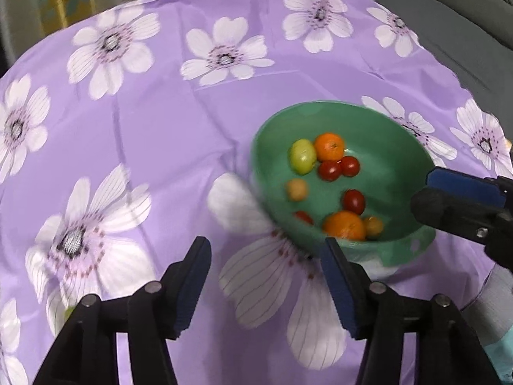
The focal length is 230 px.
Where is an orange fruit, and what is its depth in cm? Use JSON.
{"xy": [329, 146], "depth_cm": 29.4}
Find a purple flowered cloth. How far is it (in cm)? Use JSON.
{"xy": [112, 141], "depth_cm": 33.9}
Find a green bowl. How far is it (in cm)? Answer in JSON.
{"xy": [395, 163], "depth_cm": 28.1}
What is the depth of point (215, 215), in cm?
24.8
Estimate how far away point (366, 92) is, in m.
0.49
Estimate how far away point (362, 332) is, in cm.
6.1
